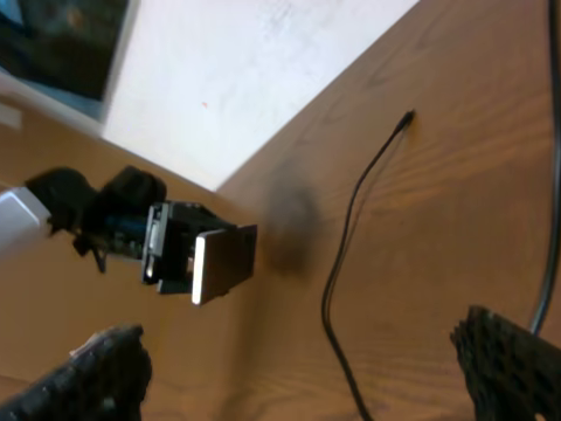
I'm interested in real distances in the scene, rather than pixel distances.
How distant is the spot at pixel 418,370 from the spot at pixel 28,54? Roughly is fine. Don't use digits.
one hundred five centimetres

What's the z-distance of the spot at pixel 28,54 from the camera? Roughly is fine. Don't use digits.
eighty-nine centimetres

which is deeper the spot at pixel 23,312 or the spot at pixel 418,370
the spot at pixel 23,312

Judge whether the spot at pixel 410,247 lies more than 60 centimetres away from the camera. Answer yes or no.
no

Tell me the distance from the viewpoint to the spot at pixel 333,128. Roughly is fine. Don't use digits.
fifty-eight centimetres

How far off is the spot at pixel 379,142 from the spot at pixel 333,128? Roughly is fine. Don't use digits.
fourteen centimetres

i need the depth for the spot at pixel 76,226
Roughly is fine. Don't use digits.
forty-eight centimetres

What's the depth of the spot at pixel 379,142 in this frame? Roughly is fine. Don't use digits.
forty-four centimetres

